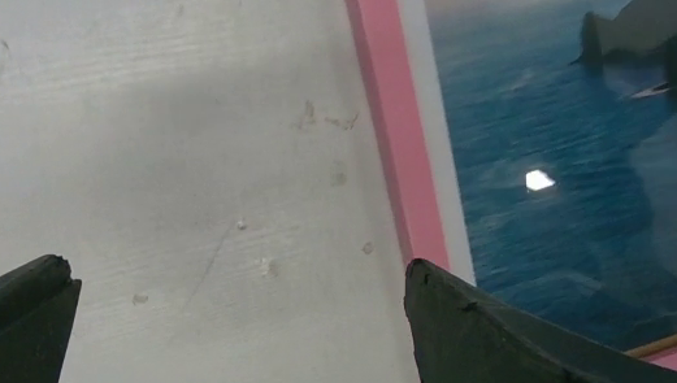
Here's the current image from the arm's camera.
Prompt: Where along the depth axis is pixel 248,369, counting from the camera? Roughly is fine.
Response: 0.34m

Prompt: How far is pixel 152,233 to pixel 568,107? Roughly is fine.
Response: 0.26m

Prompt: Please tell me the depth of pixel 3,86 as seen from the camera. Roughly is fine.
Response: 0.27m

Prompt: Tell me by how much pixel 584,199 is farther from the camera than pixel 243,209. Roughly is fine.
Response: 0.06m

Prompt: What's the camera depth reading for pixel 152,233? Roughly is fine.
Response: 0.30m

